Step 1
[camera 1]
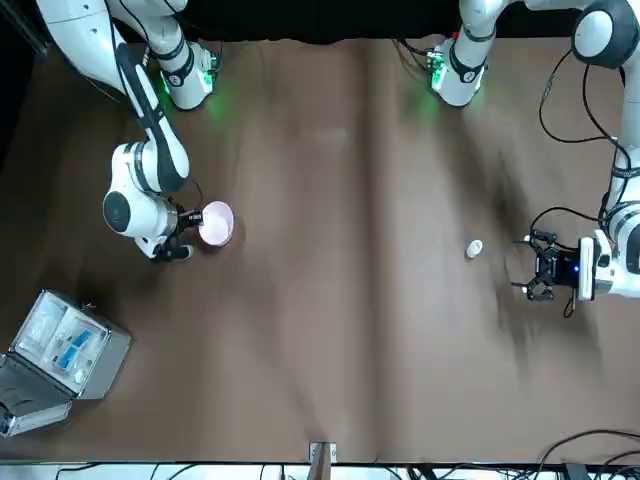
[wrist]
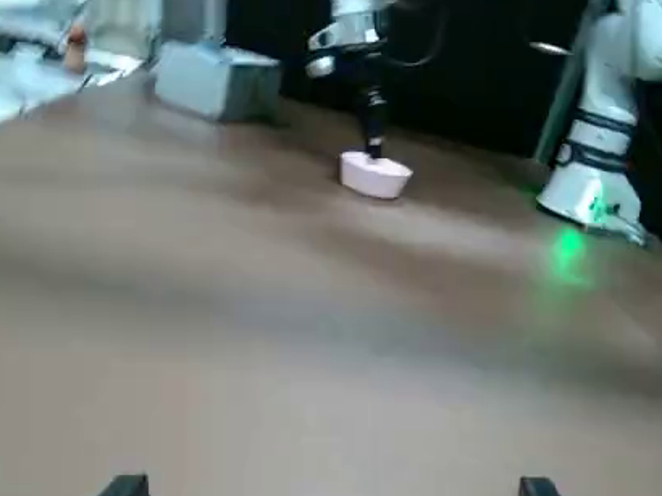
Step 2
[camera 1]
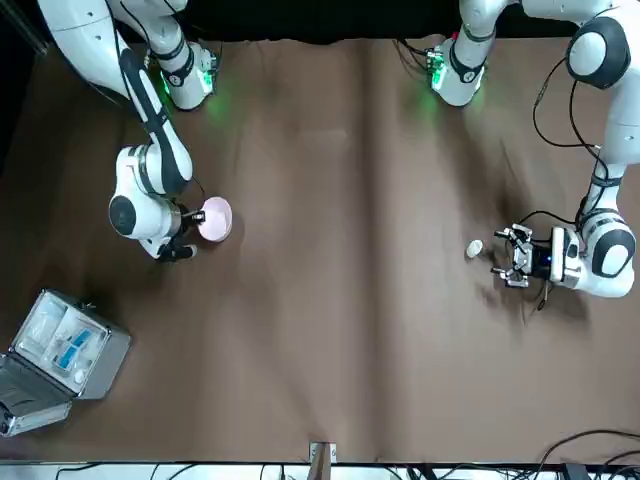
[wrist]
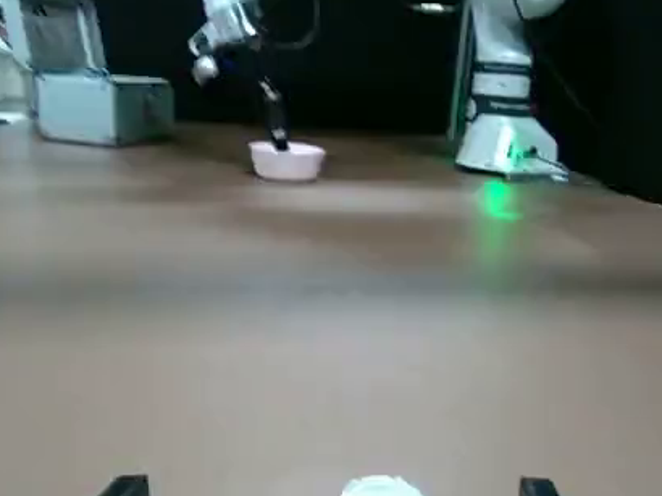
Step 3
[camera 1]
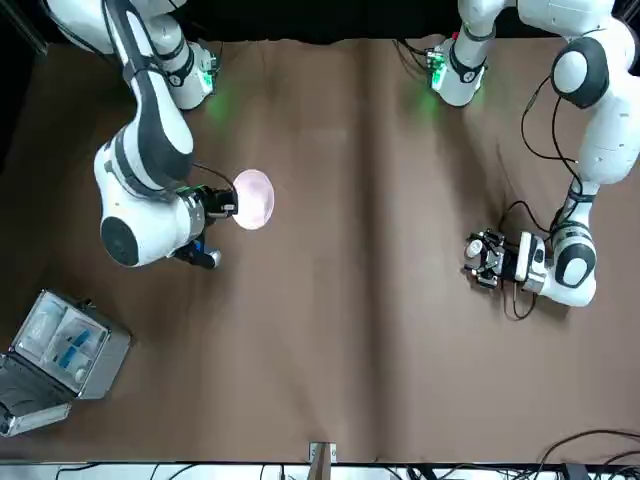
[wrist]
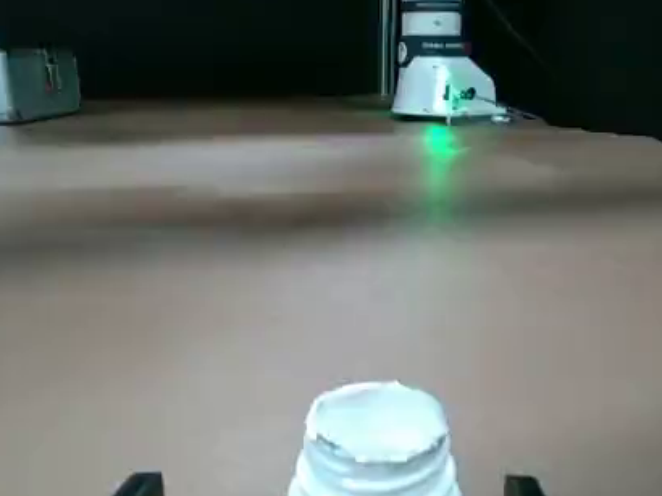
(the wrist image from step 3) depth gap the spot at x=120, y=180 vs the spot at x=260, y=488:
447 millimeters
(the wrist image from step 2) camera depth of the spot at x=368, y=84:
1813 millimeters
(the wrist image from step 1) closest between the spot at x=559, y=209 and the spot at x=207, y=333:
the spot at x=207, y=333
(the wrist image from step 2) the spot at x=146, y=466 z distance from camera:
285 millimeters
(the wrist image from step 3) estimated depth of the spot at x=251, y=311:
309 millimeters
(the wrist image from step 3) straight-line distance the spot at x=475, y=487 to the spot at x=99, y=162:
654 millimeters
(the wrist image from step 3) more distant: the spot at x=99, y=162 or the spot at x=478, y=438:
the spot at x=99, y=162
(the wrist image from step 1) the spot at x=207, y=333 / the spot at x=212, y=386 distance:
77 millimeters
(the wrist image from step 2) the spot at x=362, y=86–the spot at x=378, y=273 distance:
1325 millimeters
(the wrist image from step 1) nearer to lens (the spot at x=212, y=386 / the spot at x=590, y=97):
the spot at x=212, y=386
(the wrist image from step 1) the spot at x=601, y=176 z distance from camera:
1189 millimeters
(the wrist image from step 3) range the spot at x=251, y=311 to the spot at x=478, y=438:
142 millimeters
